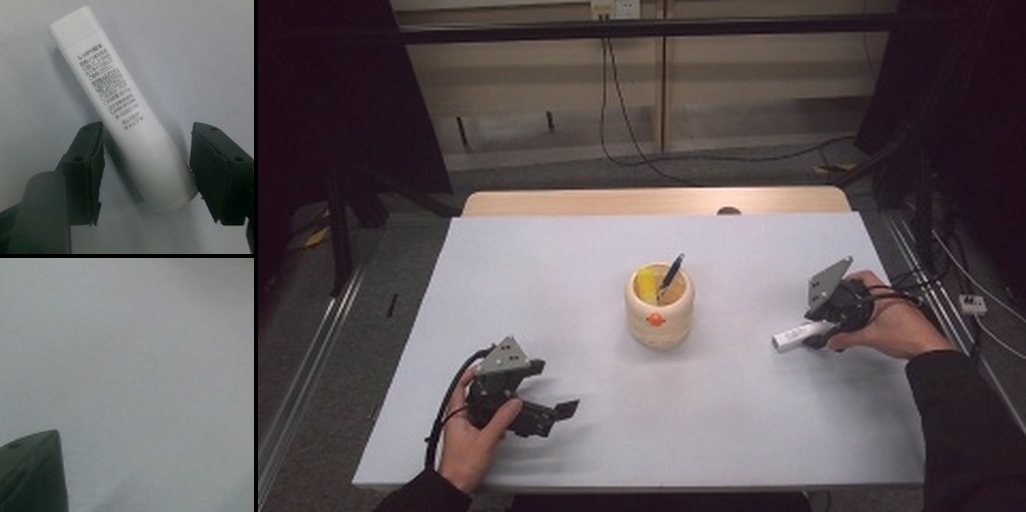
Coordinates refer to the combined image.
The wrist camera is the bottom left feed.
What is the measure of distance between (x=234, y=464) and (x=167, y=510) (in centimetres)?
2.8

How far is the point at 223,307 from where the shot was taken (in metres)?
0.180

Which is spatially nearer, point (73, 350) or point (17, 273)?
point (73, 350)

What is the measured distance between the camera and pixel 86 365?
158 mm

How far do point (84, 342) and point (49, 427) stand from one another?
40 millimetres

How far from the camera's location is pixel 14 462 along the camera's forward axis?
77 millimetres

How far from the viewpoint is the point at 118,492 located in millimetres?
126

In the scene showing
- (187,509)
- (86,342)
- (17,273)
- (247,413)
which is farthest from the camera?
(17,273)

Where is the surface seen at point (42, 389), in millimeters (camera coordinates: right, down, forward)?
(-29, 2, 151)

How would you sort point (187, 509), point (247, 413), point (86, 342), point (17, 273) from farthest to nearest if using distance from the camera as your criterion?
point (17, 273), point (86, 342), point (247, 413), point (187, 509)

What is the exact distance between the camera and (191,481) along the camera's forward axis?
0.419 ft

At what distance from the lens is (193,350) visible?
0.163m

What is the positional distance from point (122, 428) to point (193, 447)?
2.5cm

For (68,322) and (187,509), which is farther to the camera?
(68,322)

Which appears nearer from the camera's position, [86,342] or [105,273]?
[86,342]

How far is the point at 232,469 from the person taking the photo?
13.0 cm

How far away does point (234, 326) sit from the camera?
172 mm

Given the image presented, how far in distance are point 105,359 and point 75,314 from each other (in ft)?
0.088

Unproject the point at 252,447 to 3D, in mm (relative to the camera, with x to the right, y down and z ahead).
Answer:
(44, 22, 135)

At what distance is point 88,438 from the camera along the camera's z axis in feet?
0.454

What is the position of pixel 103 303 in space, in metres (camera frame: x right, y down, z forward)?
(-0.009, -0.034, 0.178)

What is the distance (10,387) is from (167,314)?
0.228 feet

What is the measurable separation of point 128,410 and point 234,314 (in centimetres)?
6.9
